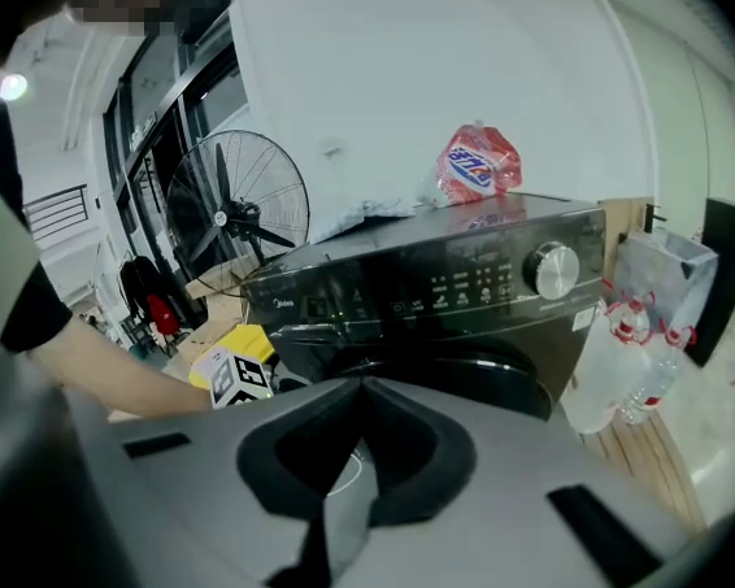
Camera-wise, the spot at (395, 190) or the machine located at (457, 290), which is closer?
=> machine located at (457, 290)
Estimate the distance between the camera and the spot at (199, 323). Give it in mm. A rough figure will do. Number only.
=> 2376
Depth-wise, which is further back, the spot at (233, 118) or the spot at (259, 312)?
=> spot at (233, 118)
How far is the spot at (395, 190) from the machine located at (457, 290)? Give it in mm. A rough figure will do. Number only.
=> 805
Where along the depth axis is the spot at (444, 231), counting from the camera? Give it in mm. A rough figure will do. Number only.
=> 223
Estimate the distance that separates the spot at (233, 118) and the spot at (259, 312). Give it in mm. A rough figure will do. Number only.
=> 1790
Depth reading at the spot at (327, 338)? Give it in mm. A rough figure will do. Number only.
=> 318
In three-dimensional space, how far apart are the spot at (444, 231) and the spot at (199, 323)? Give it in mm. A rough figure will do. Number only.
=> 3425
